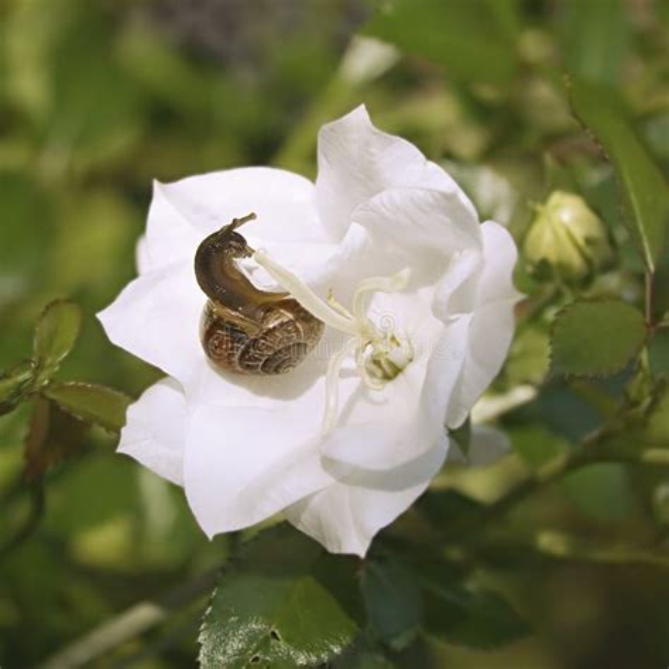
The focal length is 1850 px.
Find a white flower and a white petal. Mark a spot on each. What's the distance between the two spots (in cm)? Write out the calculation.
White flower: at (319, 404), depth ≈ 28.9 cm
White petal: at (487, 319), depth ≈ 27.5 cm
Offset in the image plane ≈ 2.8 cm
Depth offset = 28.9 - 27.5 = 1.4 cm
Total distance = √(offset in the image plane² + depth offset²) = √(2.8² + 1.4²) = 3.1 cm
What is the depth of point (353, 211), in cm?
28.8
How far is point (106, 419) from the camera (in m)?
0.293
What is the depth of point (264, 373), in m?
0.286
